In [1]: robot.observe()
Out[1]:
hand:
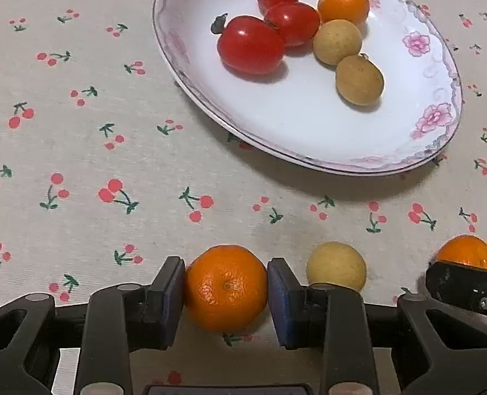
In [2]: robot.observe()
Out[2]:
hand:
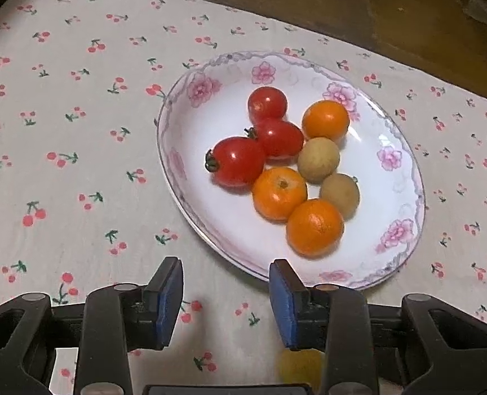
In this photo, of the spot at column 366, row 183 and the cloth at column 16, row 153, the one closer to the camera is the cloth at column 16, row 153.
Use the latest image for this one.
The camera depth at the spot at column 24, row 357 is 3 in.
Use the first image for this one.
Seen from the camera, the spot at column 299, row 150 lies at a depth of 8 in.
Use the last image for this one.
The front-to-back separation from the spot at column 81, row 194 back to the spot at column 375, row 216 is 2 in.
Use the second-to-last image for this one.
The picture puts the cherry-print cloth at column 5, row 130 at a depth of 7 in.
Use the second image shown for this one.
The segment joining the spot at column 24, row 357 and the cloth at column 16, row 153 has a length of 8 in.
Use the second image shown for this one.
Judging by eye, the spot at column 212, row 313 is 9 in from the camera.
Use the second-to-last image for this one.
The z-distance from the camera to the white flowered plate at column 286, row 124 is 9 in.
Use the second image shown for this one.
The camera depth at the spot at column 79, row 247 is 9 in.
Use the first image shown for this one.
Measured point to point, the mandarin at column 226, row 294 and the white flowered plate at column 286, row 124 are 4 in apart.
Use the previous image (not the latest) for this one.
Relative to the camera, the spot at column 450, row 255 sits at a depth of 7 in.
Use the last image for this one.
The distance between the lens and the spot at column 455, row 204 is 13 in.
